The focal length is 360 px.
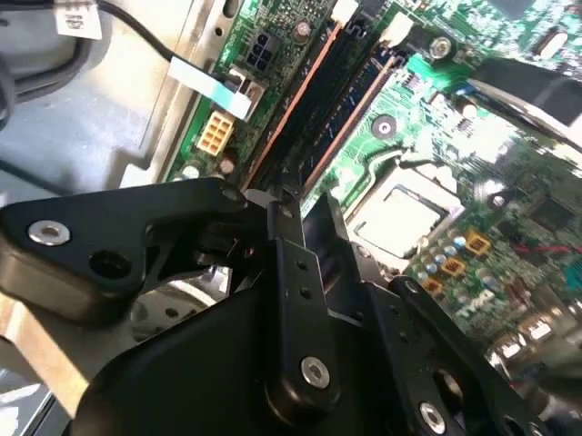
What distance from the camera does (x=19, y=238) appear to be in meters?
0.062

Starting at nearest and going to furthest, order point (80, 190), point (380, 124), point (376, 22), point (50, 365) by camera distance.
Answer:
point (50, 365)
point (376, 22)
point (380, 124)
point (80, 190)

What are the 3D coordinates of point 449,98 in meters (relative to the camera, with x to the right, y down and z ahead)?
(0.072, -0.053, 0.161)

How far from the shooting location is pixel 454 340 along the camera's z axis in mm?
97

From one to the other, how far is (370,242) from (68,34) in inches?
6.53

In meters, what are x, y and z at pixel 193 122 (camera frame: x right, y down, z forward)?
(-0.046, -0.046, 0.172)

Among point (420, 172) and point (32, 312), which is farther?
point (420, 172)

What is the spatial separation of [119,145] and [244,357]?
17.0 centimetres

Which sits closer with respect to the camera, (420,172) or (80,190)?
(420,172)

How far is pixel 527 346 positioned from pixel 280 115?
0.225m

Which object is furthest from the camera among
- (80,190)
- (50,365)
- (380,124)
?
(80,190)

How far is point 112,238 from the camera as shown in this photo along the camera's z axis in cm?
7.2

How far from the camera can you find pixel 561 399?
0.173 metres

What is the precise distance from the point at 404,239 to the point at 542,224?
7.5 cm

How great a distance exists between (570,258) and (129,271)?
0.237 metres

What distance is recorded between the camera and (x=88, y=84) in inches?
7.14

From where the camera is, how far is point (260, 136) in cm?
16.9

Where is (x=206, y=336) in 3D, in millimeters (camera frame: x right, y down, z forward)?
(-16, 22, 67)

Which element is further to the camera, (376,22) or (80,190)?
(80,190)

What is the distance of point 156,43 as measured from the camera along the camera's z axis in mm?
145

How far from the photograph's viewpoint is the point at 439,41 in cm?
14.8

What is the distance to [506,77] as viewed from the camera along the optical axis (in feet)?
0.362

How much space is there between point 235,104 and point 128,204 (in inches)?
3.01
